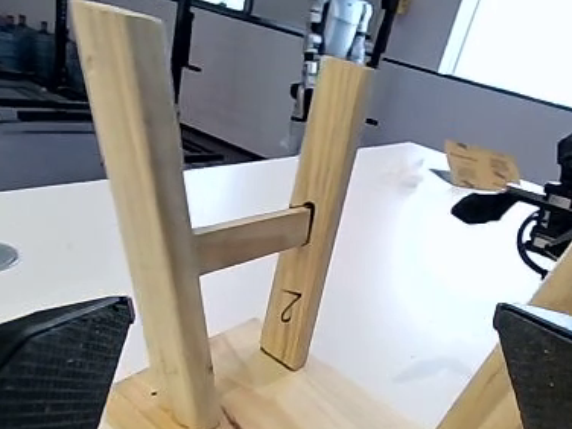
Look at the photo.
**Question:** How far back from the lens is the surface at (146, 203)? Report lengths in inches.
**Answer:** approximately 8.7 in

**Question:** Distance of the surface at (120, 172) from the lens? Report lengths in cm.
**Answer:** approximately 22.4 cm

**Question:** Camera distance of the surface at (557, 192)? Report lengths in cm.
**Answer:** approximately 37.0 cm

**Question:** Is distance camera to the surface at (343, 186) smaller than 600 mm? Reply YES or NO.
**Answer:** YES

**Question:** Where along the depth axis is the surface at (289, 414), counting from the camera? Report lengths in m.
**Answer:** approximately 0.304 m

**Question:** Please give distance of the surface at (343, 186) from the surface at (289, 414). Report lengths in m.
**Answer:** approximately 0.160 m

